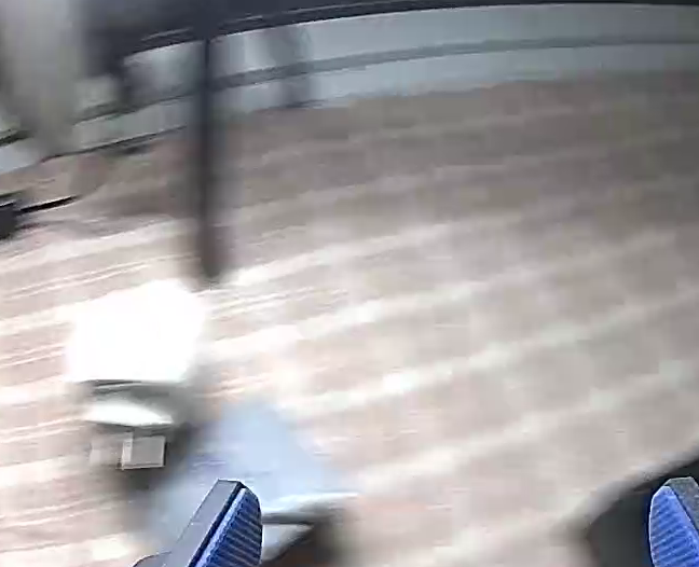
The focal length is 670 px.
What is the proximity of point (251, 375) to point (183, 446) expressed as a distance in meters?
0.05

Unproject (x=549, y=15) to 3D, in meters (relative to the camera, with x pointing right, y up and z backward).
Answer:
(0.150, 0.212, -0.474)

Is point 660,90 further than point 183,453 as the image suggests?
Yes

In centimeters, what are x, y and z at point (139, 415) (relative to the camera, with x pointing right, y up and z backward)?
(-8.4, -5.1, -24.9)

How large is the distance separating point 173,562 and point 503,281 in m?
0.29

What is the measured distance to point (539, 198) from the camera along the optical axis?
392 mm

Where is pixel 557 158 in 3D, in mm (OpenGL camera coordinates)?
(134, 83, -415)

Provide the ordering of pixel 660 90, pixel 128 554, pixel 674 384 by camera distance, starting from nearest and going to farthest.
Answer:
1. pixel 128 554
2. pixel 674 384
3. pixel 660 90

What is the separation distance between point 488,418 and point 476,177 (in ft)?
0.53

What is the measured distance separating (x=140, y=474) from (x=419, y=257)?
185 millimetres

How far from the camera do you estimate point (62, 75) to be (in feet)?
1.15

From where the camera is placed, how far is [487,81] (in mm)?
450

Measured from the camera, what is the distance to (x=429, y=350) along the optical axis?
1.074ft

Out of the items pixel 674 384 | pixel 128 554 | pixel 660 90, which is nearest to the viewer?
pixel 128 554

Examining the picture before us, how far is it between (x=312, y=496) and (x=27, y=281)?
0.650 feet

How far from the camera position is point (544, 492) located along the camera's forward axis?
28.5 cm

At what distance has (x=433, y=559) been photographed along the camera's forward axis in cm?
26.5

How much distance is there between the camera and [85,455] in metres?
0.28

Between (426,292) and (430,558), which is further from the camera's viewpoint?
(426,292)

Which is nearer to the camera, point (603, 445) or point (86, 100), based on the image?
point (603, 445)

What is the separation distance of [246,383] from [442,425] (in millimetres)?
95

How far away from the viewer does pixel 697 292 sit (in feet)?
1.18

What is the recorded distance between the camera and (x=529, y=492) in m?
0.28
